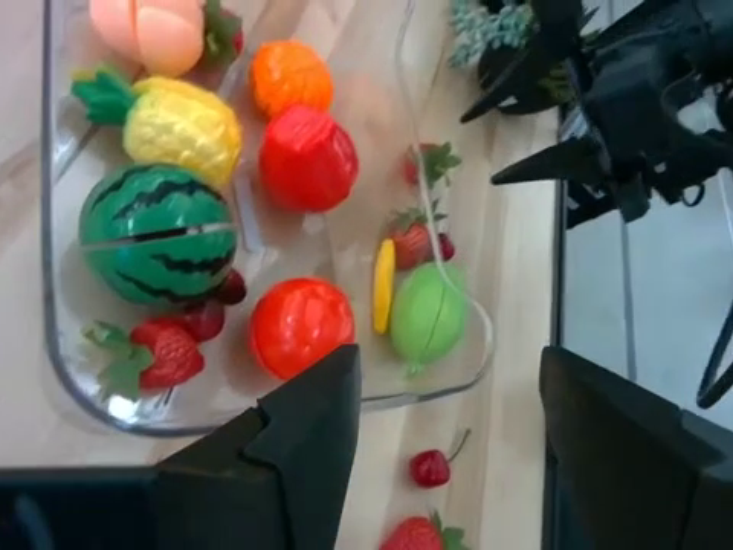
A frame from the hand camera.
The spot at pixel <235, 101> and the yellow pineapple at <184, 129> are 0.09 metres apart.
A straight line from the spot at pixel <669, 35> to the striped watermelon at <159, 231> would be 0.30 metres long.
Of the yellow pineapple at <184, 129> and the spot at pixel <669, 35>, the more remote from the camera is the spot at pixel <669, 35>.
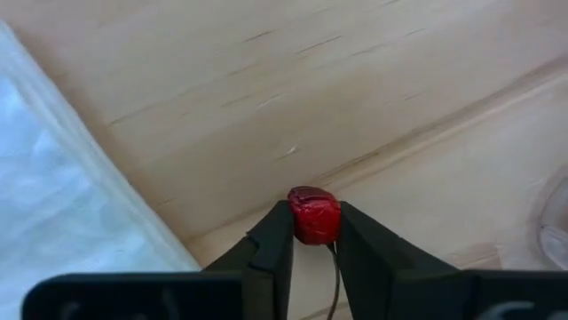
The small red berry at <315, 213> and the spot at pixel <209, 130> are 0.05 metres apart.
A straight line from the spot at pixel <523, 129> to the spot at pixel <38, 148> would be 0.17 metres long.
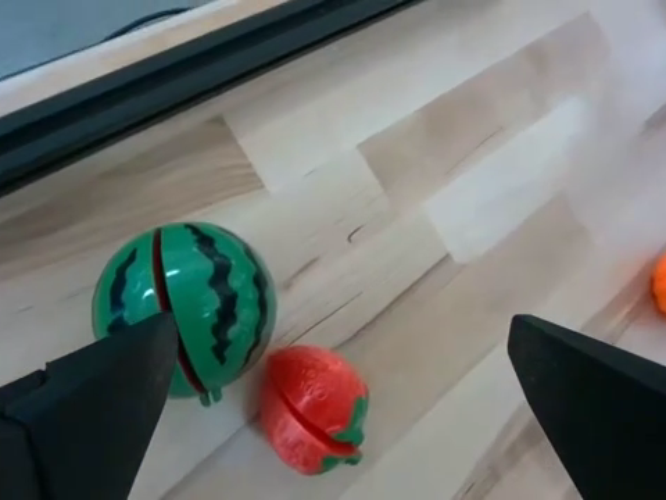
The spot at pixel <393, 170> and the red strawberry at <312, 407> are 0.13 metres apart.
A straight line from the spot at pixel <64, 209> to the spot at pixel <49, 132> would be 0.03 metres long.
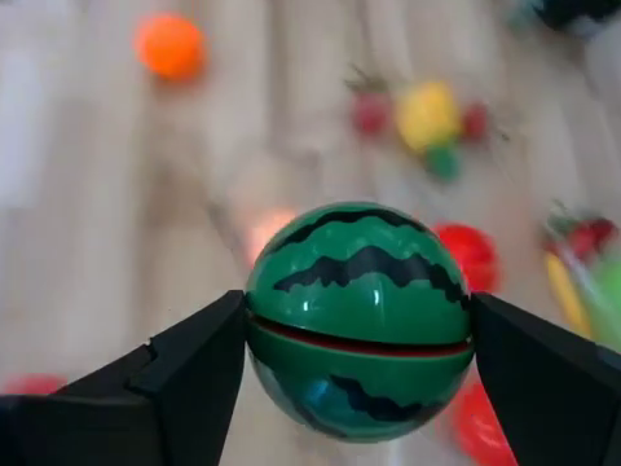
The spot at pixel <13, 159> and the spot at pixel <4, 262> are 0.08 metres apart.
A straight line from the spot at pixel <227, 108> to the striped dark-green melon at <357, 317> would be 0.30 metres long.
